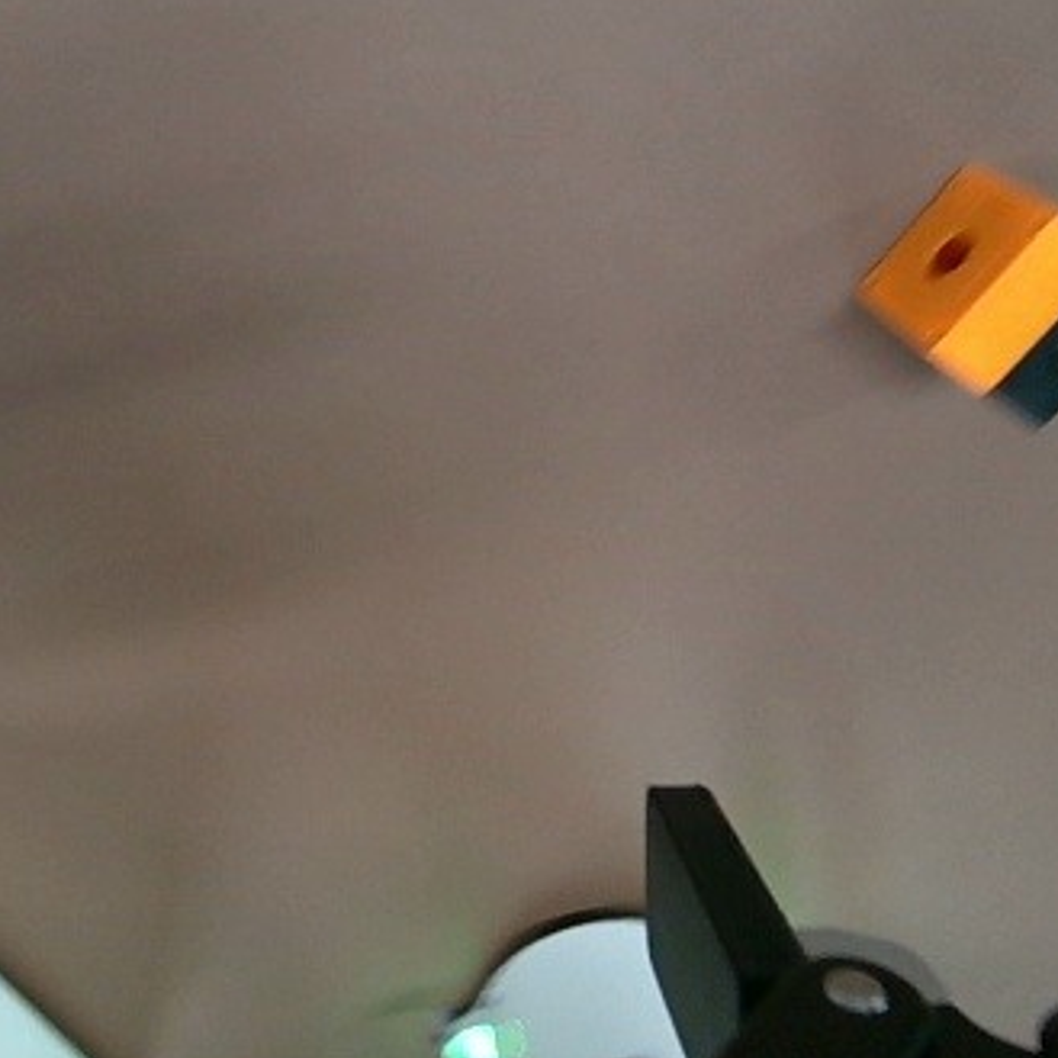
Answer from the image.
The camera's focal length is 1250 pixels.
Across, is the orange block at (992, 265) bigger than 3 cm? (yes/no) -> Yes.
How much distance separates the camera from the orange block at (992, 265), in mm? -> 495
